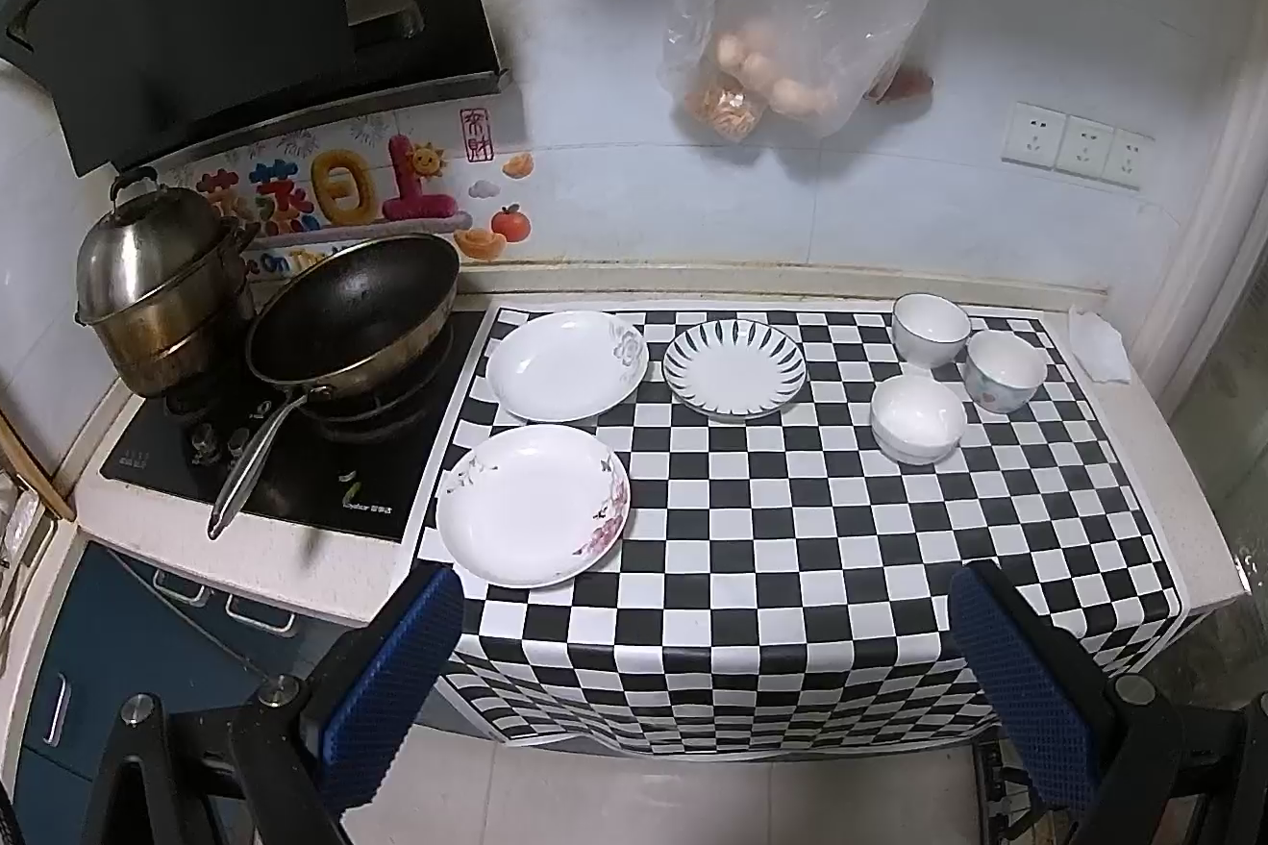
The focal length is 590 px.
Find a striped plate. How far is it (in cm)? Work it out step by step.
Pixel: (734, 369)
Edges: (663, 376), (806, 364)
Span in the image = √((806 − 663)² + (376 − 364)²) = 144 px
Real span ≈ 18.5 cm
Depth = focal length × real span / span in the image = 590 × 18.5 / 144 = 75.8 cm
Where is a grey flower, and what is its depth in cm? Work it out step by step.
Pixel: (566, 366)
Edges: (485, 371), (647, 361)
Span in the image = √((647 − 485)² + (371 − 361)²) = 162 px
Real span ≈ 21.3 cm
Depth = focal length × real span / span in the image = 590 × 21.3 / 162 = 77.6 cm
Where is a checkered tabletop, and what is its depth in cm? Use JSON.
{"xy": [797, 557], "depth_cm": 55.7}
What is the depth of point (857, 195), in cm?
76.4
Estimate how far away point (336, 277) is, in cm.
71.3
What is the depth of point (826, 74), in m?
0.581
